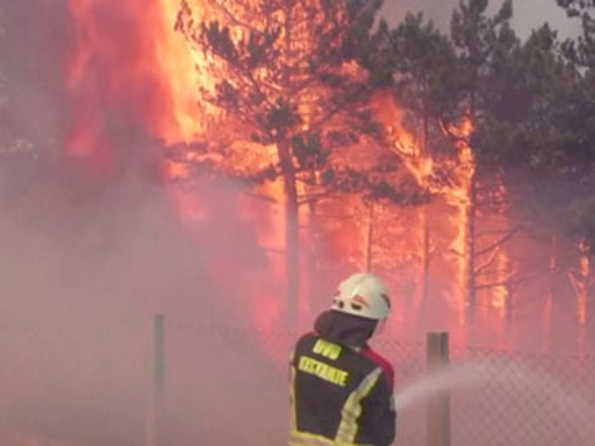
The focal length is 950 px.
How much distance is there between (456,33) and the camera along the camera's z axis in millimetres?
23175

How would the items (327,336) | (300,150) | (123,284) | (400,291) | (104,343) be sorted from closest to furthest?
(327,336) → (104,343) → (300,150) → (123,284) → (400,291)

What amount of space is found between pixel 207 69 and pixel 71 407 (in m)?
14.1

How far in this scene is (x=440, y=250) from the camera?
96.9 ft

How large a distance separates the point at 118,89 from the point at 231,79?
4.89m

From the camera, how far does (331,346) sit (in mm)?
4378

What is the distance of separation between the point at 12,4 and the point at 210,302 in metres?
10.7

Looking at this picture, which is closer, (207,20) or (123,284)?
(207,20)

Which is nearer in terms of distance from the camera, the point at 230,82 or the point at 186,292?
the point at 230,82

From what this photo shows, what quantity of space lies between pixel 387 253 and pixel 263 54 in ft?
55.0

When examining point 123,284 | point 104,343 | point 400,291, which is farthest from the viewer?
point 400,291

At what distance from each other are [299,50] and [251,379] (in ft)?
35.4

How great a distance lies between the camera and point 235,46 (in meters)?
23.2

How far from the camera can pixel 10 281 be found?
89.0 ft

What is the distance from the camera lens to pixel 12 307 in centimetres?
2440

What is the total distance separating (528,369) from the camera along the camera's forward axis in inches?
589

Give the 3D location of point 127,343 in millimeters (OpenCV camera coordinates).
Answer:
(-3274, 2315, 18233)

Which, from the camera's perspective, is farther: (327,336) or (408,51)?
(408,51)

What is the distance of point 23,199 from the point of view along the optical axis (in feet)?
92.6

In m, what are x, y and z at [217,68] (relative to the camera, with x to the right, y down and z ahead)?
(-2.04, -3.92, 24.28)

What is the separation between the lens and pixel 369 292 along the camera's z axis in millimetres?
4382

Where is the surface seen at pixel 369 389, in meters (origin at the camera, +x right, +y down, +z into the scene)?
(0.33, 0.75, 4.28)

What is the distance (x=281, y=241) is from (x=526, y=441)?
2163 centimetres
